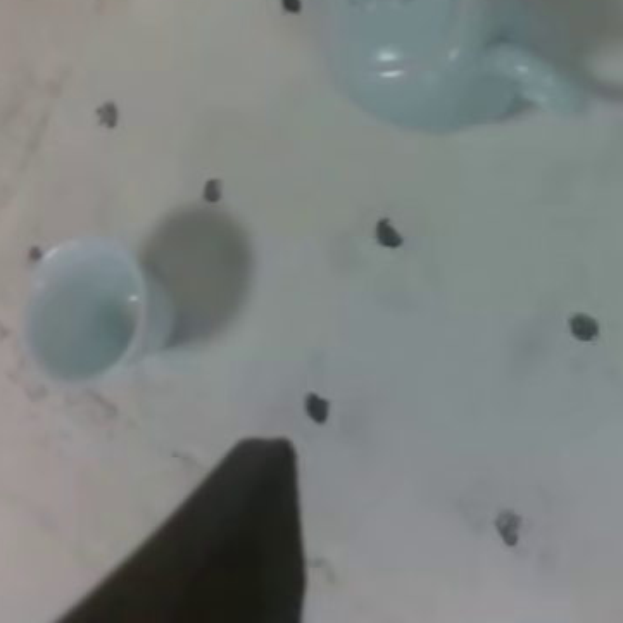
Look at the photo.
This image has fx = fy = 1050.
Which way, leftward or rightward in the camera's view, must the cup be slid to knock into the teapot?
rightward

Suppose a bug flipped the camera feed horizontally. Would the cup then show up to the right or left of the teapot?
right

